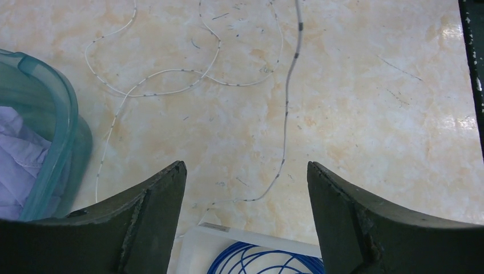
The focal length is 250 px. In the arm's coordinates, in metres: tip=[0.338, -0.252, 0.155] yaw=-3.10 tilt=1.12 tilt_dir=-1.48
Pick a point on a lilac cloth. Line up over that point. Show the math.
Lilac cloth: at (24, 146)
Spot straight below the gripper: (256, 183)
Error right in the picture ≈ -0.228 m
Error up in the picture ≈ 0.032 m
Picture right, in the arm's axes = (cos(yaw), sin(yaw)) = (cos(-3.10), sin(-3.10)) = (-0.999, -0.042)
Picture up, in the arm's axes = (-sin(yaw), cos(yaw)) = (0.042, -0.999)
Move = error right × picture right + error up × picture up = -0.228 × (-0.999, -0.042) + 0.032 × (0.042, -0.999) = (0.229, -0.022) m
Goal = tip + move = (0.338, -0.252) + (0.229, -0.022) = (0.567, -0.274) m
Distance to move = √(0.229² + (-0.022)²) = 0.230 m
Lined up to begin with (within 0.02 m)? 0.230 ≥ 0.02, so no
